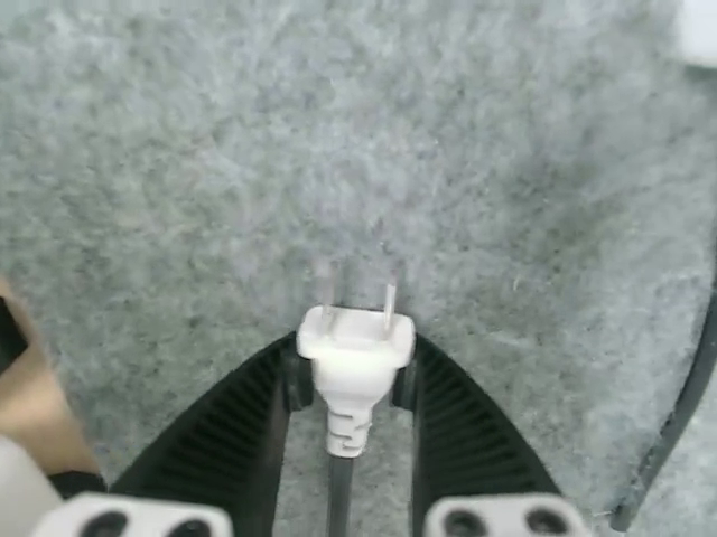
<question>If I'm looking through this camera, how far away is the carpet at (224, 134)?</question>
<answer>10.1 cm</answer>
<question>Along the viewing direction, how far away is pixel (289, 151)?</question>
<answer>10.3 cm</answer>
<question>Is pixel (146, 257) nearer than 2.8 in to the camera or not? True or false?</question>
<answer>false</answer>
